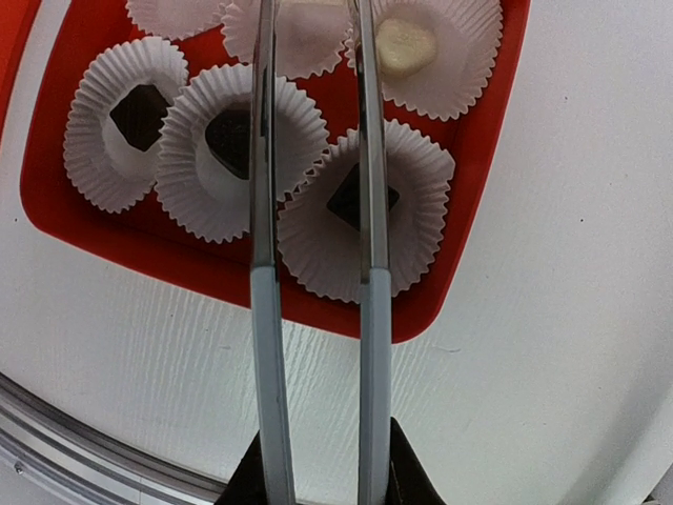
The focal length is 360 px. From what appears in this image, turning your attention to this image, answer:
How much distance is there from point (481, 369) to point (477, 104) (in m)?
0.149

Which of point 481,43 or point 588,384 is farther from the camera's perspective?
point 588,384

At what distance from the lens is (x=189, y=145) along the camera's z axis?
155mm

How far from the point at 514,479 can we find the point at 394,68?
294 millimetres

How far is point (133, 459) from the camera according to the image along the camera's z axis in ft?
0.664

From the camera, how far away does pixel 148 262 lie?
0.428 feet

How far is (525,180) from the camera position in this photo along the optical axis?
6.92 inches

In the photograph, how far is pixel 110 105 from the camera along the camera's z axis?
0.506ft

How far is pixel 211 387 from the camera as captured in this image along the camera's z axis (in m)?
0.196

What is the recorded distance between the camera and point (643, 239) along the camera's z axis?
18.3cm

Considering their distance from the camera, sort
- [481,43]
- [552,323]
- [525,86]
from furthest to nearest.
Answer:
[552,323]
[525,86]
[481,43]

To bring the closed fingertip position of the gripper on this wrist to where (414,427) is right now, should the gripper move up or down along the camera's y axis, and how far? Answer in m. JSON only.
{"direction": "down", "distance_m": 0.057}

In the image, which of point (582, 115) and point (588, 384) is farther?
point (588, 384)

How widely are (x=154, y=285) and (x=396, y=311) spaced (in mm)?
130

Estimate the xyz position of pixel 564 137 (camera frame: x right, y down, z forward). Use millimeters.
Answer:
(136, -67, 171)

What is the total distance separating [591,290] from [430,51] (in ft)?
0.574

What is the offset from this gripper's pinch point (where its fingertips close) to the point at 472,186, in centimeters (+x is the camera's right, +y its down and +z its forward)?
(5.4, -7.7, 3.3)

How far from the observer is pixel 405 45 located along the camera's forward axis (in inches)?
5.71

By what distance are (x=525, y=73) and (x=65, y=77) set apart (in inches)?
9.14

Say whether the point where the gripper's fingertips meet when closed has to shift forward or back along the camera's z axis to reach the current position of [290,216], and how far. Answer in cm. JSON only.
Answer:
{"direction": "forward", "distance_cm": 6.3}

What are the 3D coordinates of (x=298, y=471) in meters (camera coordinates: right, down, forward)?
(-0.007, 0.047, 0.068)

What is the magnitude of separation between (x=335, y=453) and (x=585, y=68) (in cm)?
28.8

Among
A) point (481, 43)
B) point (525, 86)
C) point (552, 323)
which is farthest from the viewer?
point (552, 323)

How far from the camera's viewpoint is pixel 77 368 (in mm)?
193

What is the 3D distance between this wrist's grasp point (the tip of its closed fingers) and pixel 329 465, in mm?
145

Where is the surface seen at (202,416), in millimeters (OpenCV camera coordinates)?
(-78, 101, 200)

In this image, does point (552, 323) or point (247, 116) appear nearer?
point (247, 116)
